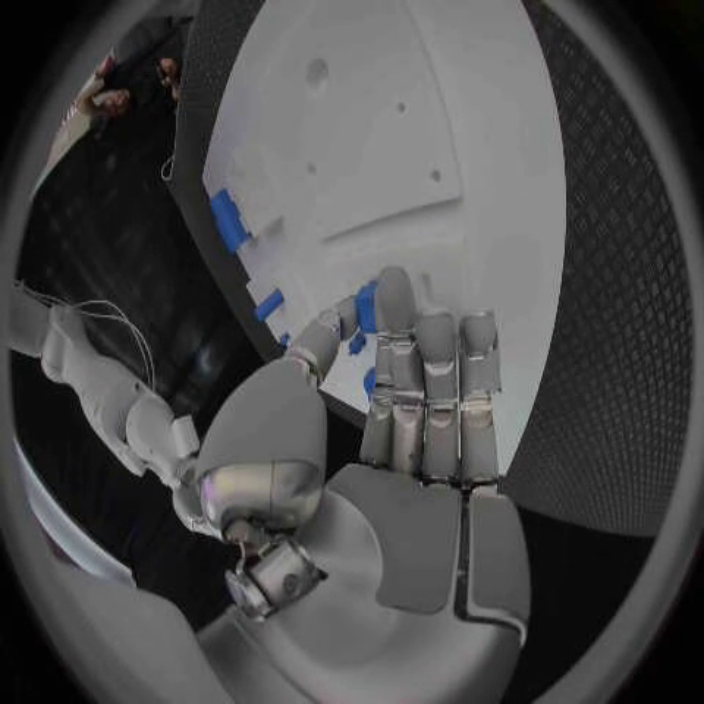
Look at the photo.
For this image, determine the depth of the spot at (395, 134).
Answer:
Maybe 7.1 centimeters.
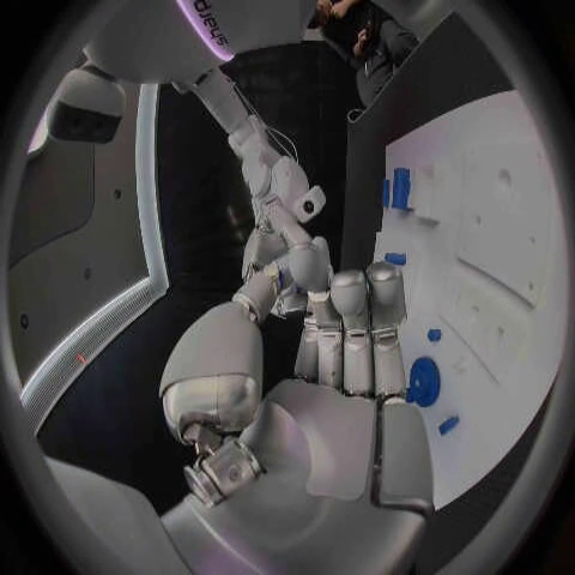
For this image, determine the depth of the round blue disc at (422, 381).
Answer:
Maybe 16.4 centimeters.
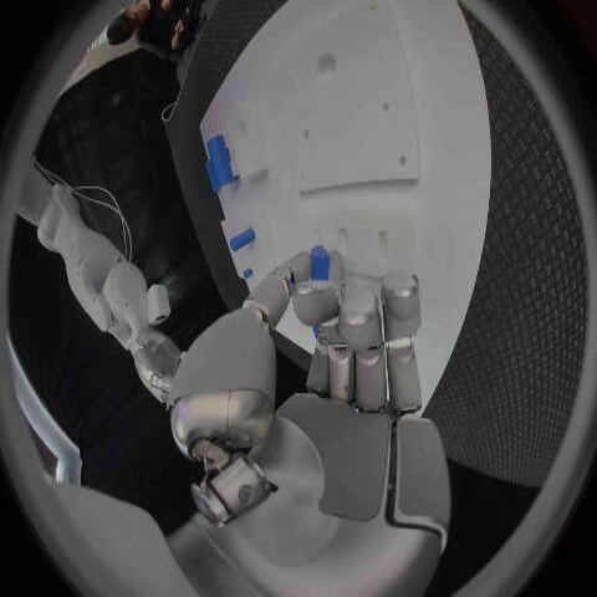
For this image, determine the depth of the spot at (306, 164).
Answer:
Maybe 13.1 centimeters.
